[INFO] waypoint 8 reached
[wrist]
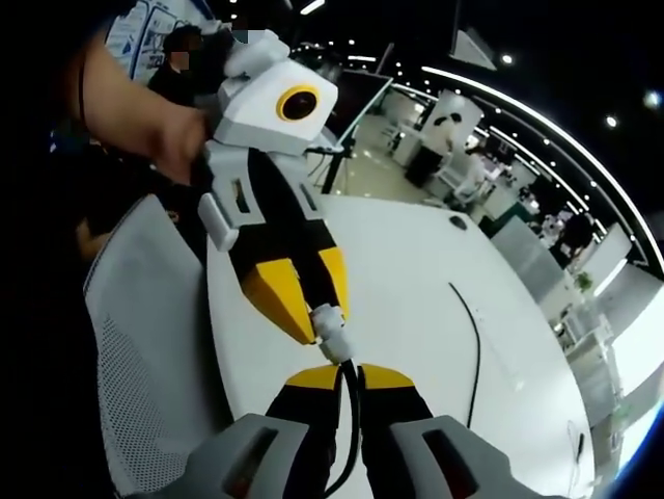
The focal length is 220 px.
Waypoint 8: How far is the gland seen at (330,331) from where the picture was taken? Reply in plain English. Estimated at 11.0 centimetres.
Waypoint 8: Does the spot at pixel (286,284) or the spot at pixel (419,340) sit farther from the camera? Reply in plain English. The spot at pixel (419,340) is further.
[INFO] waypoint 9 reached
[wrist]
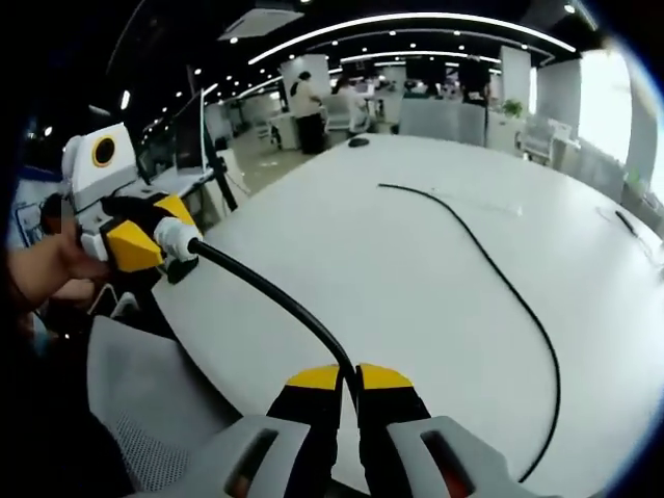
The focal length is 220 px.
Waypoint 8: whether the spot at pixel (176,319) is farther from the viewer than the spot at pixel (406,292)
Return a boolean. false
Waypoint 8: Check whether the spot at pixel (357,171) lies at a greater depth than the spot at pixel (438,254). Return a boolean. true
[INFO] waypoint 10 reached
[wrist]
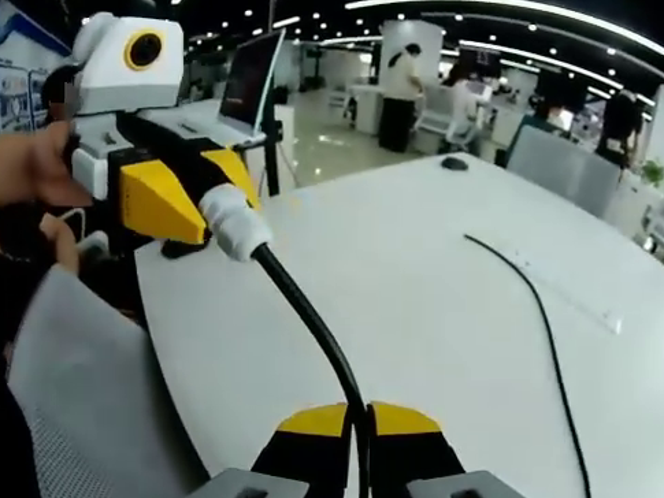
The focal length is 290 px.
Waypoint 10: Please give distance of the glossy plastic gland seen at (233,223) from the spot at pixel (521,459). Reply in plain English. Somewhere around 34.1 centimetres.
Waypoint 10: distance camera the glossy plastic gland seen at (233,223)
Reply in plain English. About 10.2 centimetres from the camera.
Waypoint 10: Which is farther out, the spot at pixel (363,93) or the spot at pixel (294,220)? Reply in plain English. The spot at pixel (363,93) is the more distant one.
